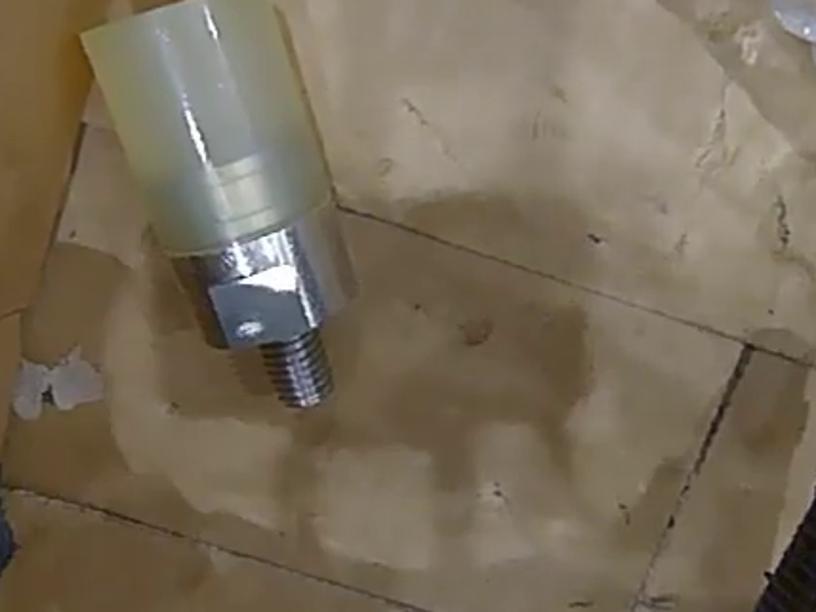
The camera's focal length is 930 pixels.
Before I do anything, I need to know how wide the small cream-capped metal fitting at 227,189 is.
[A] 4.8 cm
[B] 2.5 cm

[B]

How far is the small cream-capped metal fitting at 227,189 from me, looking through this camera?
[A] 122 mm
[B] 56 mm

[A]

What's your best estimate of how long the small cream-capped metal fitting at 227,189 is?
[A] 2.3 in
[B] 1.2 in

[A]

